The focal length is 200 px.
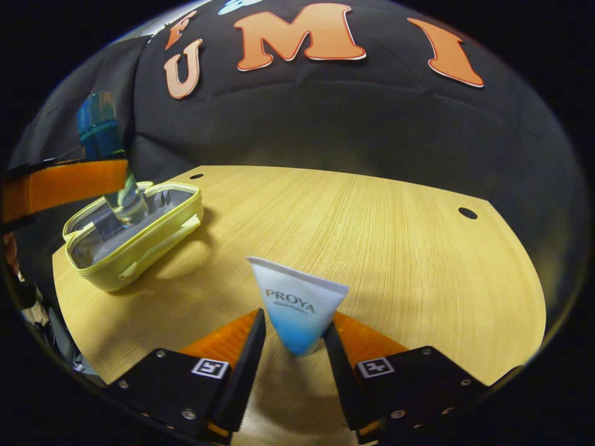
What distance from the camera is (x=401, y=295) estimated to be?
20.0cm

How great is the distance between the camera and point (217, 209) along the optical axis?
0.415 m

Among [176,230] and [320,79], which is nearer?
[176,230]

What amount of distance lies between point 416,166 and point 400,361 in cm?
51.2

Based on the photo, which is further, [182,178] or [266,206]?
[182,178]

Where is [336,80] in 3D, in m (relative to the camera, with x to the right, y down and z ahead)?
(0.095, -0.385, 0.348)

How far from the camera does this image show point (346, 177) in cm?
51.2

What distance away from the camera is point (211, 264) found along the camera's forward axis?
0.881 ft

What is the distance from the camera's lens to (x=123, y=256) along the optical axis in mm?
184

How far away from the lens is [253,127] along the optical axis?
0.536 meters

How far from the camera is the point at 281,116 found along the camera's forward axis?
479 millimetres

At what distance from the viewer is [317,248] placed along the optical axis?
28.8 cm

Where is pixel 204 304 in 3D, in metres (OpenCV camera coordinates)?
(-0.114, 0.113, 0.206)

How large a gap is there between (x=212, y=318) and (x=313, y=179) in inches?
17.17

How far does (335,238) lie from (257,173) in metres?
0.385

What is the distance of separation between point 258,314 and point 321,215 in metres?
0.262

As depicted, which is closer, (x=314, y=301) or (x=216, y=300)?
(x=314, y=301)

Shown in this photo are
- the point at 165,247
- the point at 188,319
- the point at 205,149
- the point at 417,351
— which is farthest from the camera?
the point at 205,149

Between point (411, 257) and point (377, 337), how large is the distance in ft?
0.650

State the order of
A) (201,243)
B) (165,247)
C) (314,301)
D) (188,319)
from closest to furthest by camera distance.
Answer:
(314,301) → (188,319) → (165,247) → (201,243)

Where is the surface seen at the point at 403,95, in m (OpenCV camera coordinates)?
(0.243, -0.332, 0.308)

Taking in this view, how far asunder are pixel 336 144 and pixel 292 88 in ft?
0.697

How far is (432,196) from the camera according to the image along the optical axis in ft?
1.323
